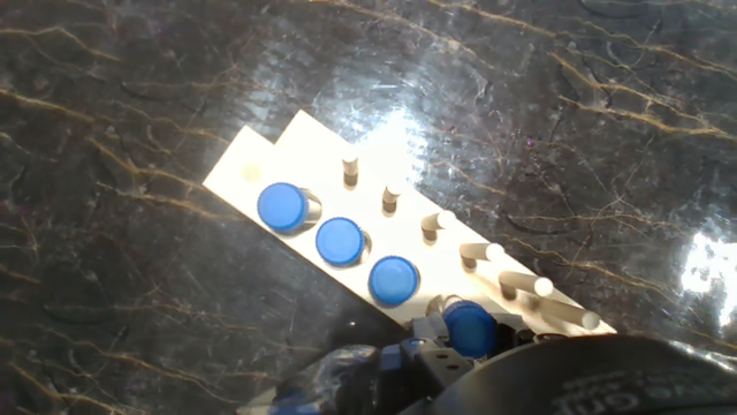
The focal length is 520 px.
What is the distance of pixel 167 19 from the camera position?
0.329 m

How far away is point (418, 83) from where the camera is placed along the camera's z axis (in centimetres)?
33.2

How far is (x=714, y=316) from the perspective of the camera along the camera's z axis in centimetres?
33.2

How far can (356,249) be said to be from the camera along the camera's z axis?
220 mm

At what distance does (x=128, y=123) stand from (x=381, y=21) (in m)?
0.172

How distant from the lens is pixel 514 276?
29.4cm

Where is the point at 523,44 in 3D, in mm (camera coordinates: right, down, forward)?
(94, -106, 334)

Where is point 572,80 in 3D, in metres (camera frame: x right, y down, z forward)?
(0.125, -0.083, 0.334)

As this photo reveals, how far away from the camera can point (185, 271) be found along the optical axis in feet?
1.066

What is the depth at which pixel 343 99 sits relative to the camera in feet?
1.085

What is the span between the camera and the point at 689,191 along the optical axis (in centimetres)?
33.3

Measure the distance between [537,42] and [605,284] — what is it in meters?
0.159

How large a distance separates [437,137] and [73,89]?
0.230 metres

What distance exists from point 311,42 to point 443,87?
3.49 inches

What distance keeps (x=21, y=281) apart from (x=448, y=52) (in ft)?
0.992

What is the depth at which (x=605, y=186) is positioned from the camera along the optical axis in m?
0.332

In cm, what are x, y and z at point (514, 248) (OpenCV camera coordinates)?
(8.7, 2.4, 33.0)

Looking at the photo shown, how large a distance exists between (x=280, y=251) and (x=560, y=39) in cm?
22.3
